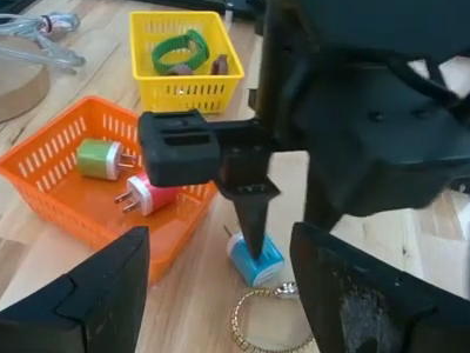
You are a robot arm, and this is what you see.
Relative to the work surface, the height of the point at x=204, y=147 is fifteen centimetres.
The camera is twenty-seven centimetres above the work surface.
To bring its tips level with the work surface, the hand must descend seventeen centimetres.
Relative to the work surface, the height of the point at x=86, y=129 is three centimetres.
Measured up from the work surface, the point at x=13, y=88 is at three centimetres.
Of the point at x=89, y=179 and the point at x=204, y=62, the point at x=204, y=62 is higher.
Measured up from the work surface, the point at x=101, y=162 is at three centimetres.
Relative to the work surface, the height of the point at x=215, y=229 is zero centimetres.
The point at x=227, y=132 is fourteen centimetres above the work surface.
